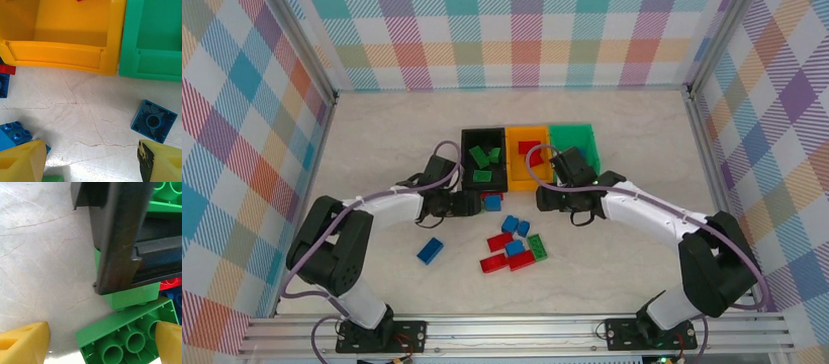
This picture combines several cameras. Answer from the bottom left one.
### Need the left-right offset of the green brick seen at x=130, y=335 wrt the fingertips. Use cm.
Close to 1.6 cm to the right.

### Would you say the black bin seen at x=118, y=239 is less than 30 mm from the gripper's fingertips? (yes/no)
No.

